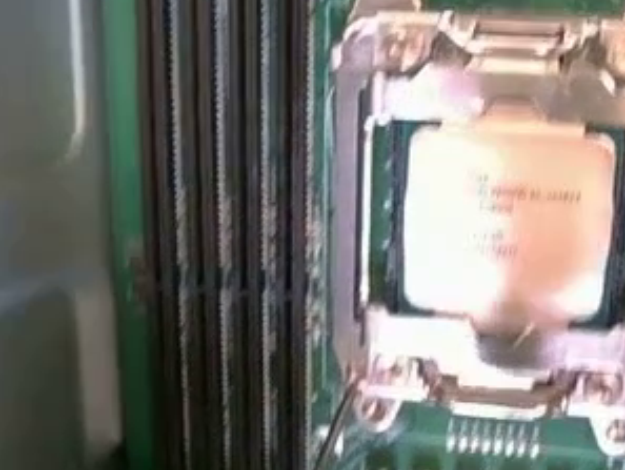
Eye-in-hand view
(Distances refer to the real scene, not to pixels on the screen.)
the point at (53,30) / the point at (146,104) distance ... 2 cm
farther object (the point at (453,55) | the point at (243,395)) ... The point at (243,395)
depth to the point at (569,79) ... 16 cm
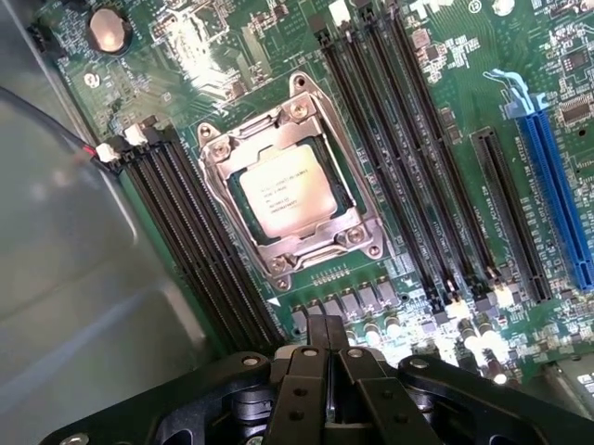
the point at (298,206) / the point at (242,197) distance ... 3 cm
depth to the point at (239,92) ... 19 cm
